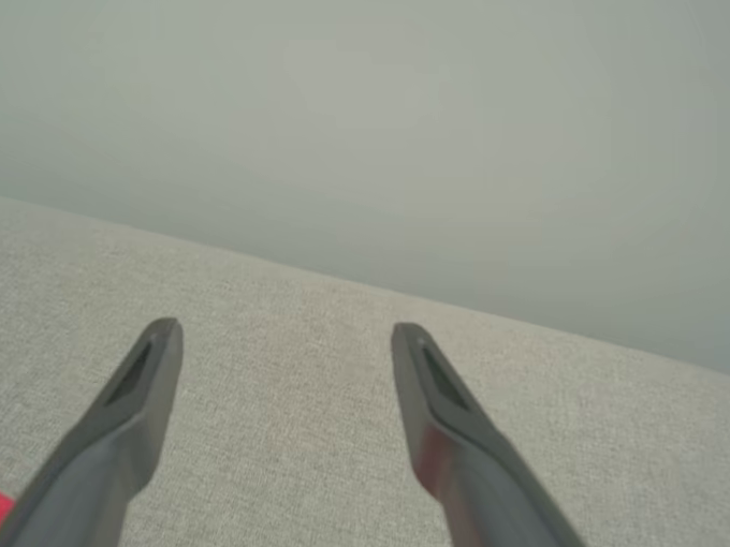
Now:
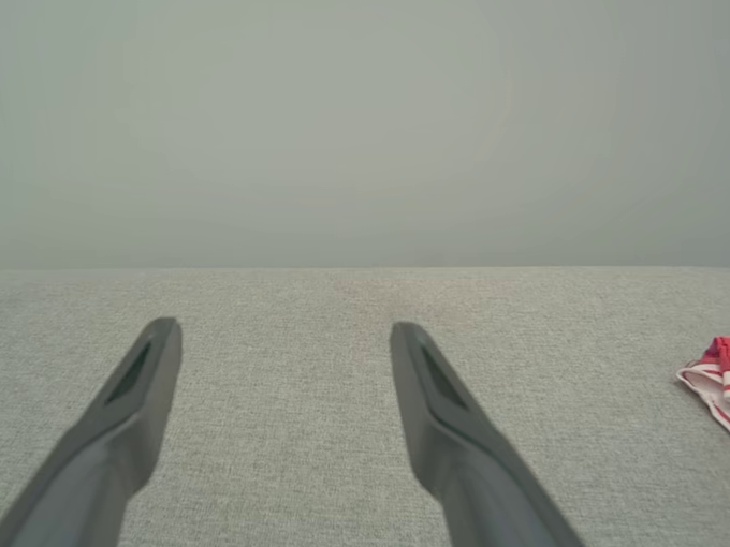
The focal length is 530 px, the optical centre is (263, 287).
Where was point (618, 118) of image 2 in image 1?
[682, 173]
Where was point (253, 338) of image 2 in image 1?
[198, 378]
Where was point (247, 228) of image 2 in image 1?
[248, 188]
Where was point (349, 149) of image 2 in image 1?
[373, 133]
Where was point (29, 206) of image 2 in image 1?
[23, 108]
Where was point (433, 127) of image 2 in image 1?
[472, 131]
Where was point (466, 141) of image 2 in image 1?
[504, 155]
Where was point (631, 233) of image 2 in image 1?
[653, 293]
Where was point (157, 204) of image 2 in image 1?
[157, 139]
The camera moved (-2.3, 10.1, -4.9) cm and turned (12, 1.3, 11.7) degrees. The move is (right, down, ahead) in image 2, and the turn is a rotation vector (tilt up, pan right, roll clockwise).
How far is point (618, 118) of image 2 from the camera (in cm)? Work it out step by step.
Same point in image 1: (682, 173)
Lens distortion: too large to triangulate
Estimated depth ≈ 54.6 cm
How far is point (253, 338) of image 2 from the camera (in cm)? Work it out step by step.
Same point in image 1: (198, 378)
Lens distortion: small
Corrected for the turn = (198, 378) rotated by (-12, -1.3, -11.7) degrees = (214, 512)
Parallax in y = 512 − 338 = 174 px
Pixels from centre = 512 − 287 = 225 px
Depth = (focal length × move down − pixels from centre × move ahead) / parallax = (530 × 10.1 − 225 × (-4.9)) / 174 = (5353 − (-1102.5)) / 174 = 6455.5 / 174 = 37.1 cm
